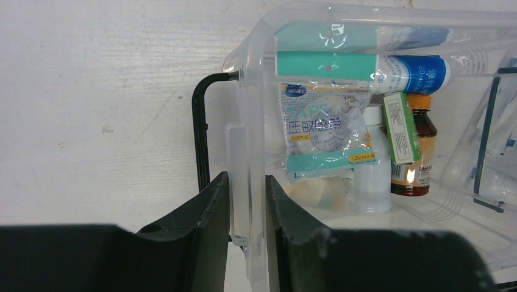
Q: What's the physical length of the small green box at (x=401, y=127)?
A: 2.3 in
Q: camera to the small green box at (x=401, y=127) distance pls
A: 8.3 in
